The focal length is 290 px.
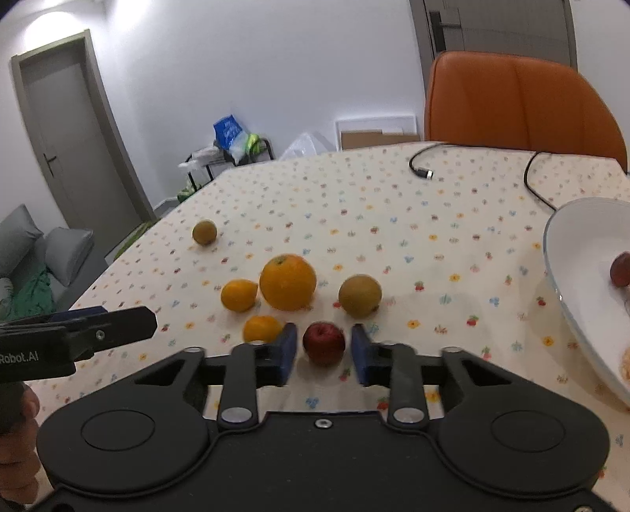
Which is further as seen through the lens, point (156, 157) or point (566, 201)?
point (156, 157)

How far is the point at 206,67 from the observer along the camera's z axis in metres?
1.557

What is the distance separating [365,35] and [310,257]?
1.523 m

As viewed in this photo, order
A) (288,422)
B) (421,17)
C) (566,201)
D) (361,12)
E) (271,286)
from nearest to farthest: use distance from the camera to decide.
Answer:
(288,422), (271,286), (566,201), (421,17), (361,12)

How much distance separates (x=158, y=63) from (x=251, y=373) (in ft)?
8.165

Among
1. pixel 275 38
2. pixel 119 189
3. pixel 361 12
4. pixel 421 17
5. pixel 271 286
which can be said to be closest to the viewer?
pixel 271 286

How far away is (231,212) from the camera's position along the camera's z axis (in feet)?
1.165

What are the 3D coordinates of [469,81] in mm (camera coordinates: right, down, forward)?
(259, -317, 402)

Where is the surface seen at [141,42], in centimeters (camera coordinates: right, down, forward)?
(-143.7, -172.4, 149.3)

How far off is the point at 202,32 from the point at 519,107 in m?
1.945

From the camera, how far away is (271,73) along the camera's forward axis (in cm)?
148.9

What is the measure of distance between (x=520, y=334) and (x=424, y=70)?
1.529 m

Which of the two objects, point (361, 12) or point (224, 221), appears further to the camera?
point (361, 12)

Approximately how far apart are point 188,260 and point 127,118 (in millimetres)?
2655

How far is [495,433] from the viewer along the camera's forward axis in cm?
4.5

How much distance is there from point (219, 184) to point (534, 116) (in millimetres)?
612

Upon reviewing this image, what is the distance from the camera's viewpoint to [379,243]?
24.1cm

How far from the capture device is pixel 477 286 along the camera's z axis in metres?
0.178

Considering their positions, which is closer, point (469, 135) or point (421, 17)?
point (469, 135)

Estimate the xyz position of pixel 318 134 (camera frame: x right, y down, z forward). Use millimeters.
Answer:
(-28, -754, 1657)

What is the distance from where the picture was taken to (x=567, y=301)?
0.123 metres

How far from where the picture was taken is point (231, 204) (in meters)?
0.380

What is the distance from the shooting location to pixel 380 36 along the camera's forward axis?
1172 millimetres
